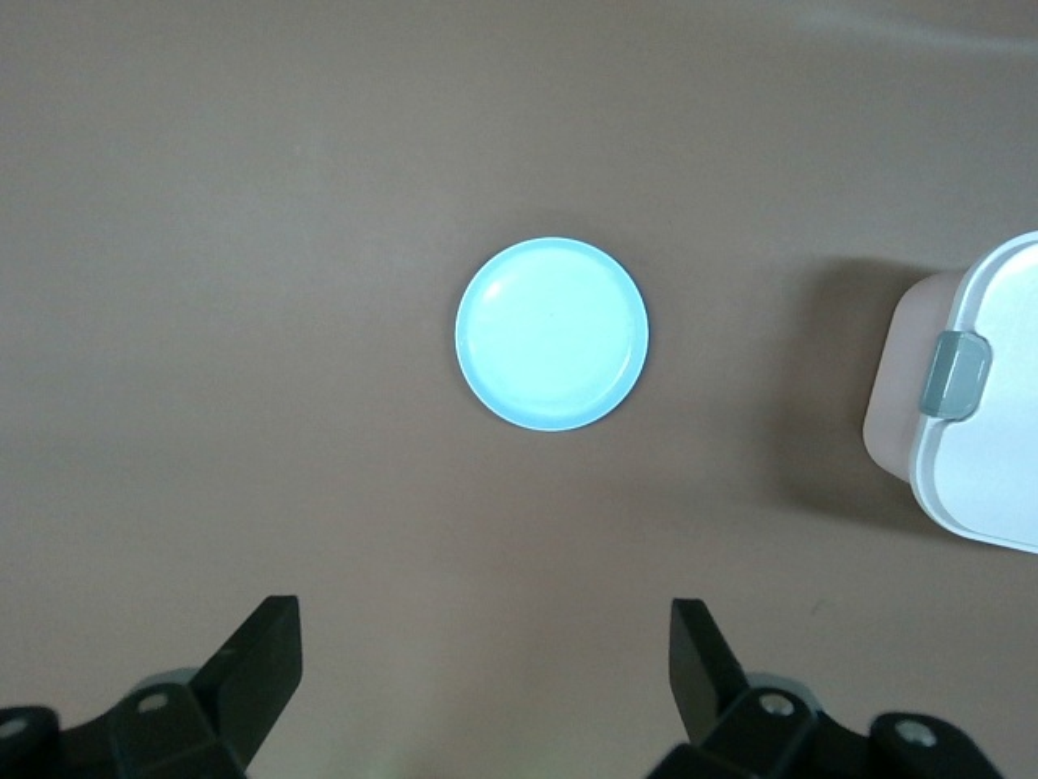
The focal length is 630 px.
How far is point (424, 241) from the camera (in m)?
0.616
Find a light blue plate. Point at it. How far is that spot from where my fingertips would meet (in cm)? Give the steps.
Where the fingertips would meet: at (484, 634), depth ≈ 16.4 cm
Light blue plate: at (553, 323), depth ≈ 61.6 cm
Forward = object depth - fingertip depth = 61.6 - 16.4 = 45.2 cm
Right of the fingertips ≈ 3.9 cm
Down from the fingertips ≈ -13.3 cm
Straight-line distance = √(forward² + right² + down²) = √(45.2² + 3.9² + (-13.3)²) = 47.3 cm
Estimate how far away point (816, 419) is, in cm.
62.5
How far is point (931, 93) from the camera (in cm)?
58.5
